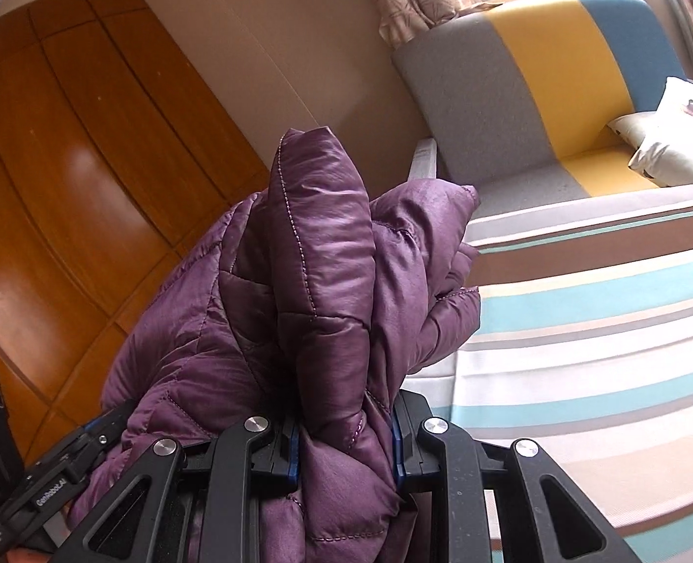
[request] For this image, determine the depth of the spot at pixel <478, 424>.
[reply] 17.0 cm
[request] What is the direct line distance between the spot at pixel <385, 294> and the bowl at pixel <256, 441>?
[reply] I can't see the bowl here.
